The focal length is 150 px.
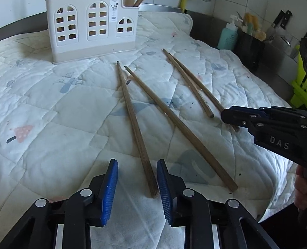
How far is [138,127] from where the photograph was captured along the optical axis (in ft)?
0.516

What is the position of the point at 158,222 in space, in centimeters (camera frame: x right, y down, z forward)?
(0.6, 7.3, 9.8)

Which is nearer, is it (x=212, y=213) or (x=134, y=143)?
(x=212, y=213)

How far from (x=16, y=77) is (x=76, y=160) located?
0.248 m

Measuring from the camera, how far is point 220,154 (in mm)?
152

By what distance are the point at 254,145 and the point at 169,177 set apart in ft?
0.469

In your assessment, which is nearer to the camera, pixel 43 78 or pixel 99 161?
pixel 99 161

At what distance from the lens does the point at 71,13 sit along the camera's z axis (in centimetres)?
19.2

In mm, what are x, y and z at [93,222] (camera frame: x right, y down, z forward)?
(-27, 47, 58)

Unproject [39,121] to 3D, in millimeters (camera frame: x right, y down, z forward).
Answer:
(-132, -4, 142)

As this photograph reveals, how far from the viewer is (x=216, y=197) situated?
4.61 inches

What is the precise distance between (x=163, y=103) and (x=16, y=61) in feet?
1.283

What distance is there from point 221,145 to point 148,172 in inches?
3.62

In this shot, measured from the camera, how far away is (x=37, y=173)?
103mm

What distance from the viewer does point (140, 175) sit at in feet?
0.406

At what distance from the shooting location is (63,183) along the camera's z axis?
104 mm

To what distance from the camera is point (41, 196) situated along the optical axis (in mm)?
90

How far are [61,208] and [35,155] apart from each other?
0.086m

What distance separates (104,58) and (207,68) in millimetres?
220

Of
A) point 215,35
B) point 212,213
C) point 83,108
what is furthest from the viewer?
point 215,35

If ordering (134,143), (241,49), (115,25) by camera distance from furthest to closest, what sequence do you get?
(241,49) > (115,25) > (134,143)

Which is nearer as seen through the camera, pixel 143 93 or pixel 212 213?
pixel 212 213

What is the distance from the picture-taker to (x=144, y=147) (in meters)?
0.142
